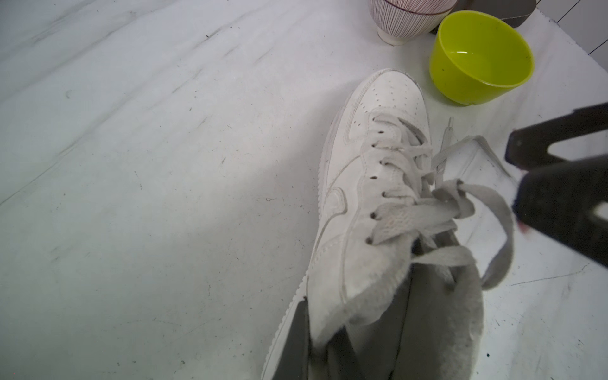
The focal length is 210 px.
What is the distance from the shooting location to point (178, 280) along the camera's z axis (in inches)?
6.86

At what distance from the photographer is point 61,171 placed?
0.628 feet

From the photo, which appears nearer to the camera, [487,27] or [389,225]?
[389,225]

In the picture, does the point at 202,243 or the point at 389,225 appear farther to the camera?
the point at 202,243

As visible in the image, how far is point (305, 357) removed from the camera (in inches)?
2.42

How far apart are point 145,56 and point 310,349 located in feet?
1.045

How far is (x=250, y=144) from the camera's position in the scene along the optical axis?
219 millimetres

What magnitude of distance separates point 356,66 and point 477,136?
0.542 ft

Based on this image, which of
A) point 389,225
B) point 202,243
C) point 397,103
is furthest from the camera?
point 202,243

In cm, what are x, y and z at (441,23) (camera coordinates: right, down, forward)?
(14.9, -18.0, 24.6)

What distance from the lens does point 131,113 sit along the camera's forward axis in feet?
0.711

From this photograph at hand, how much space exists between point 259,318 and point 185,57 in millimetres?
272

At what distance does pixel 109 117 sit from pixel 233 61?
0.454 ft

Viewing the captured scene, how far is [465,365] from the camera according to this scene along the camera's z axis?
78 millimetres

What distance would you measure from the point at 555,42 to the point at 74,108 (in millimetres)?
646

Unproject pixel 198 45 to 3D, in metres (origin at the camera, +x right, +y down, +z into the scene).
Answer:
(-0.135, -0.162, 0.254)

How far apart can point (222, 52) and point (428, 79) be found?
0.849 ft

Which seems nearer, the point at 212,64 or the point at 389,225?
the point at 389,225

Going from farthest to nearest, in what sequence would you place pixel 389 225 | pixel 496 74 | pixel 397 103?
1. pixel 496 74
2. pixel 397 103
3. pixel 389 225

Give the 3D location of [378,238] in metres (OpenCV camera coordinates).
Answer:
(0.023, 0.016, 0.074)

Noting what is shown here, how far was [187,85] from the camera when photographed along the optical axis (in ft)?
0.769

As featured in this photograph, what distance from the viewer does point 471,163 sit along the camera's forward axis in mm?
242

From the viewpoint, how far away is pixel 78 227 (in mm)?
179
